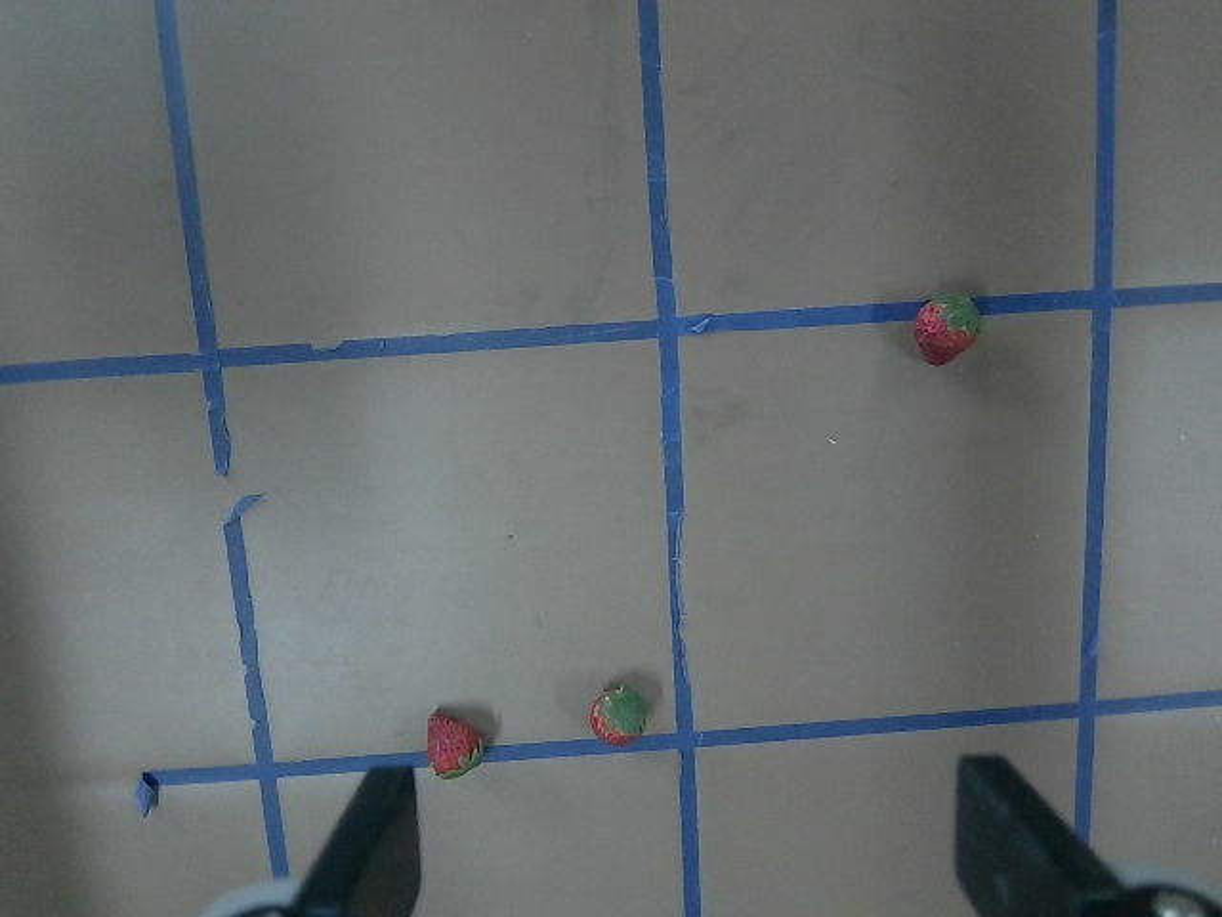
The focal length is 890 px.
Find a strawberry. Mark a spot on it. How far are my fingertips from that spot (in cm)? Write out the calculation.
Where the fingertips would meet: at (681, 780), depth ≈ 16.0 cm
Strawberry: at (948, 319), depth ≈ 44.9 cm
Forward = object depth - fingertip depth = 44.9 - 16.0 = 28.9 cm
Right of the fingertips ≈ 15.7 cm
Down from the fingertips ≈ -12.9 cm
Total distance = sqrt(forward^2 + right^2 + down^2) = sqrt(28.9^2 + 15.7^2 + (-12.9)^2) = 35.3 cm
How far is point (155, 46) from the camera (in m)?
0.440
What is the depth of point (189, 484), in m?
0.483
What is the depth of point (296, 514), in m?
0.489
